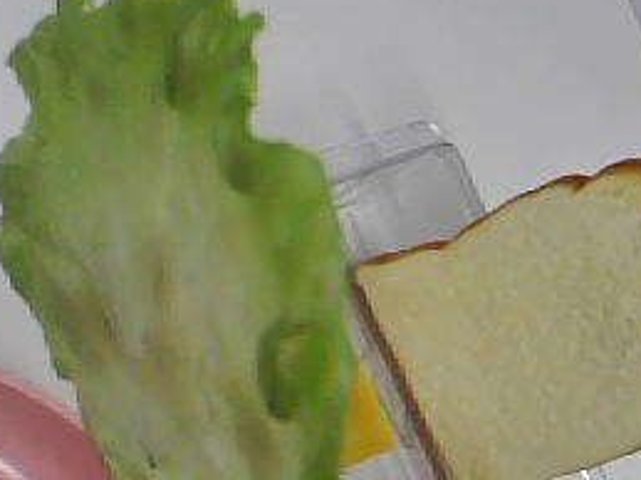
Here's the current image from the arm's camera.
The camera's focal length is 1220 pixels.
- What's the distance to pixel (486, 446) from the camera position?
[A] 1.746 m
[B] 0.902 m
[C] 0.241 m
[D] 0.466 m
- [D] 0.466 m
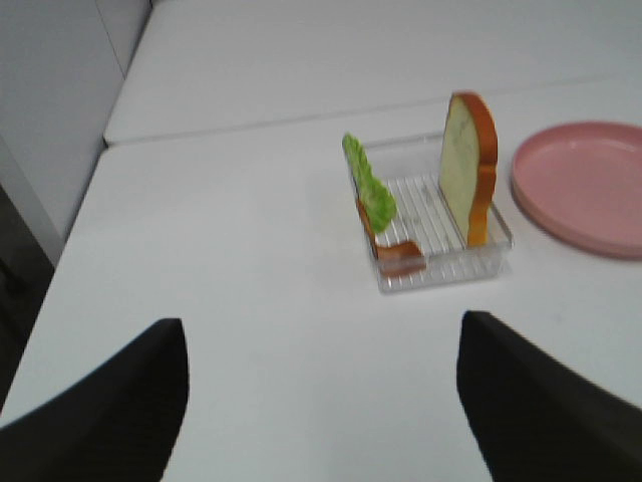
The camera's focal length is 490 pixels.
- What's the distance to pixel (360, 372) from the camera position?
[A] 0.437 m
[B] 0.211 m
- [A] 0.437 m
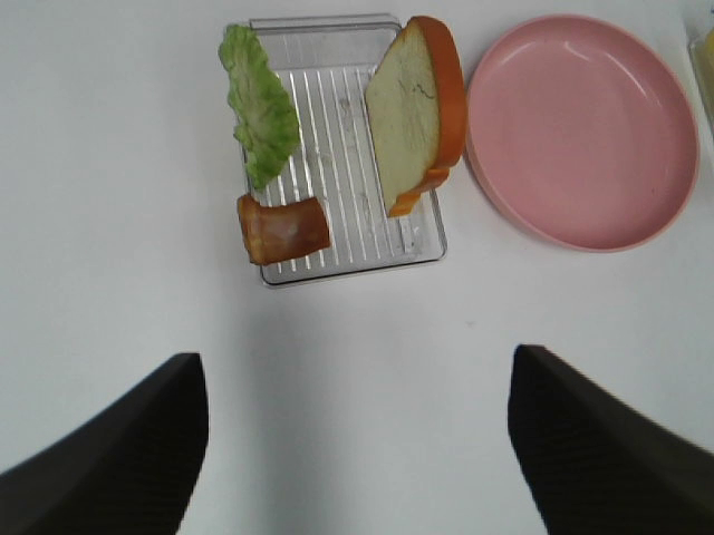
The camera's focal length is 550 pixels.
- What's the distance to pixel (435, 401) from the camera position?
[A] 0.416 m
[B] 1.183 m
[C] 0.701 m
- [A] 0.416 m
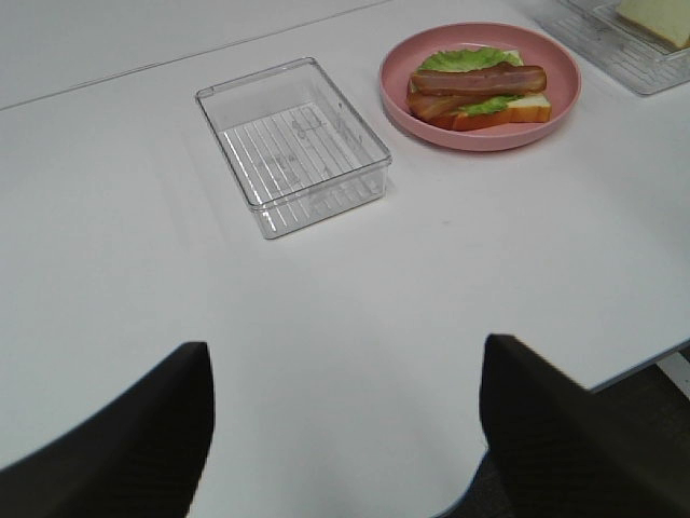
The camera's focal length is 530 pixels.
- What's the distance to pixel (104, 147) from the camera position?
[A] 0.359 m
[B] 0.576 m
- [B] 0.576 m
